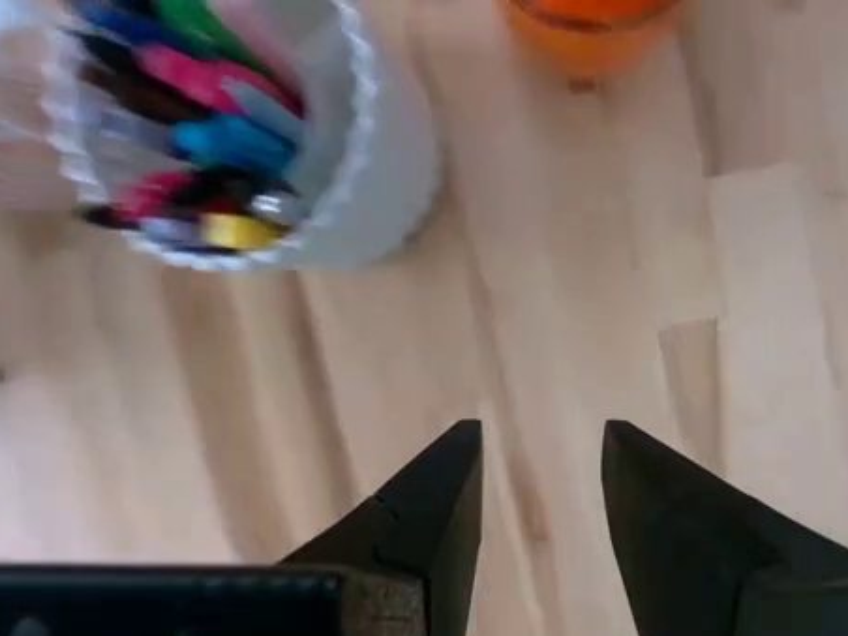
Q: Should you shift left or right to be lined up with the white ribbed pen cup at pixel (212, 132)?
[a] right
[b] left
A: b
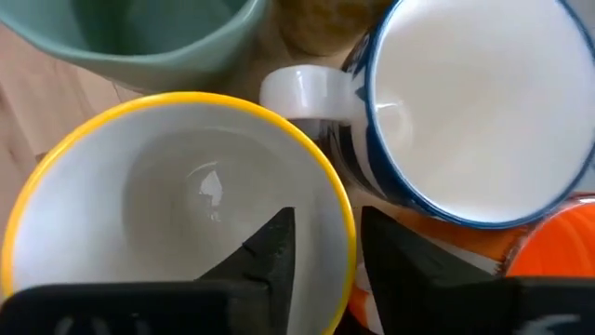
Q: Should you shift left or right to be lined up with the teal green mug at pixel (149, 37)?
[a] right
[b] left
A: b
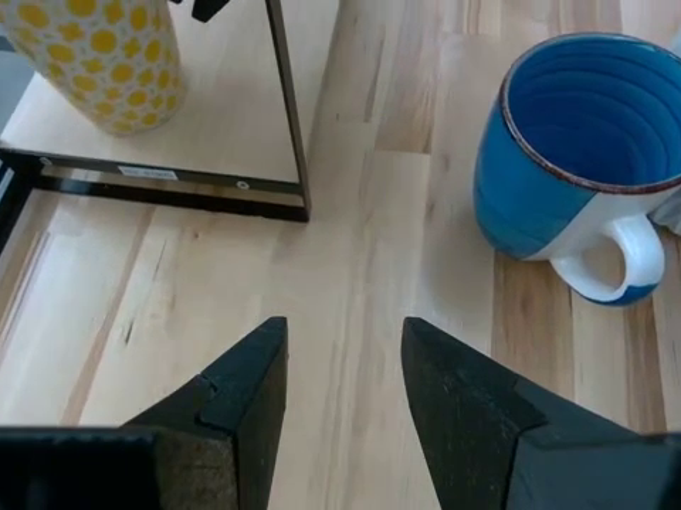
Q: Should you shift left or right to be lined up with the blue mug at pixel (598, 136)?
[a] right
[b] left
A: a
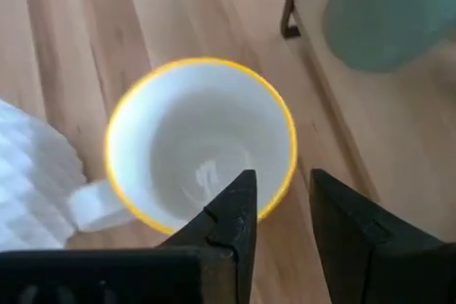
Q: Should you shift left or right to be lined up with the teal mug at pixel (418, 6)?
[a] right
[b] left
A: a
